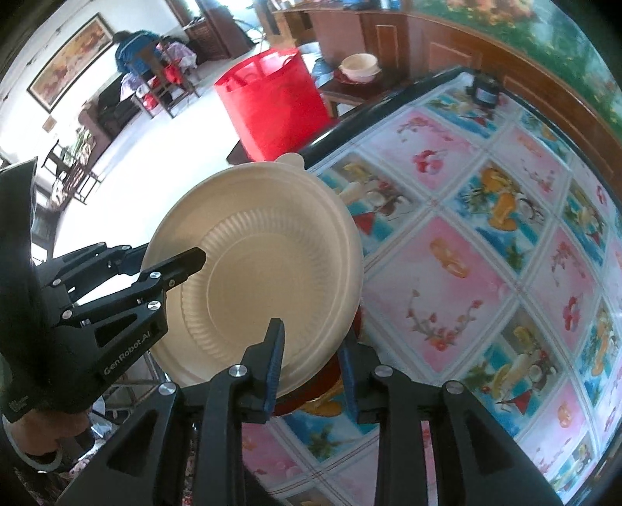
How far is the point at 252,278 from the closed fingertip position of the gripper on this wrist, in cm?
6.2

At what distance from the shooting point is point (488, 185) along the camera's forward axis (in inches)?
9.28

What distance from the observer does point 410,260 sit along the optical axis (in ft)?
0.772

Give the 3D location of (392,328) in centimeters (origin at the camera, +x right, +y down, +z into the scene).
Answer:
(8.2, 6.3, 21.8)

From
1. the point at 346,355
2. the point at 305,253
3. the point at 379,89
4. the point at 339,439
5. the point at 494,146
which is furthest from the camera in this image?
the point at 379,89

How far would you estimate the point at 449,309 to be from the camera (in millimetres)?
209

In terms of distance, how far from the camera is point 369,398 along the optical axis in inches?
2.72

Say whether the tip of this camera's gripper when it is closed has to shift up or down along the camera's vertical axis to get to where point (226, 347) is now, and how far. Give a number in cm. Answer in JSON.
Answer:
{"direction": "down", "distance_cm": 2.3}

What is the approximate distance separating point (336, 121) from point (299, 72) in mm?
275

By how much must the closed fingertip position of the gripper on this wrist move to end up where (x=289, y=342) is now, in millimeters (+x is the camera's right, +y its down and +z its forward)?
(-13, 12, 14)

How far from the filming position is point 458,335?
0.650 ft

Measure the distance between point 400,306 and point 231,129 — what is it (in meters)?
1.813

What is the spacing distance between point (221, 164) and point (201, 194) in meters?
1.492

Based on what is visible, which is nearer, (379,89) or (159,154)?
(379,89)

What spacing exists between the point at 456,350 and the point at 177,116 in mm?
2892

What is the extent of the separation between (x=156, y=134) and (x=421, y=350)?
2913 millimetres

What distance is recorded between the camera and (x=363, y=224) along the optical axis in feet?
0.857

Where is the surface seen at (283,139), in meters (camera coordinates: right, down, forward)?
(-0.068, -0.334, 0.583)

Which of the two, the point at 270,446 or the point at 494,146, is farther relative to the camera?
the point at 494,146

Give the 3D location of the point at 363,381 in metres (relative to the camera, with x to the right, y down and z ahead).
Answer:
(0.019, 0.041, 0.076)

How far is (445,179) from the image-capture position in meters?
0.254

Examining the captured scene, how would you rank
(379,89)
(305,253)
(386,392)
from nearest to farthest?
1. (386,392)
2. (305,253)
3. (379,89)

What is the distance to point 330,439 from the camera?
193mm

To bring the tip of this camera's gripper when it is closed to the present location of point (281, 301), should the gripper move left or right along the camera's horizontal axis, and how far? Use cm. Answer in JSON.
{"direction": "left", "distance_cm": 1.9}

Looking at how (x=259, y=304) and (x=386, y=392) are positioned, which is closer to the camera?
(x=386, y=392)

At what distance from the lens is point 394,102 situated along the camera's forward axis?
1.029 ft

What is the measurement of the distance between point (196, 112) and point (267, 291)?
251.0 centimetres
